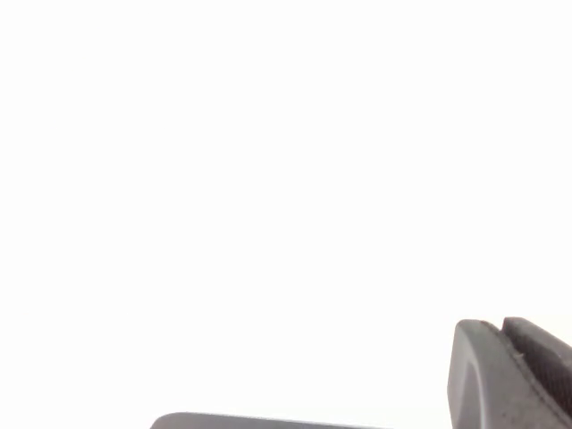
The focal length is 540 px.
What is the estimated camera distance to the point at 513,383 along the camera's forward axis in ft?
0.28

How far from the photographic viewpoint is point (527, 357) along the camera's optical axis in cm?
10.0

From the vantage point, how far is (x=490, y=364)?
9.3cm

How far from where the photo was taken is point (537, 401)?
82 millimetres

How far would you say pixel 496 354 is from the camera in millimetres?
96

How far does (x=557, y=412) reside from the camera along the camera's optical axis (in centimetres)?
8.0

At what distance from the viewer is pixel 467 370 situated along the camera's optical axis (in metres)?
0.10

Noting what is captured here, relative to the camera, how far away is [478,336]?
103mm

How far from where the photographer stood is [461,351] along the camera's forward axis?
0.11 meters

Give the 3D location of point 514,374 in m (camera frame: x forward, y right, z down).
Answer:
(0.089, 0.037, 0.025)
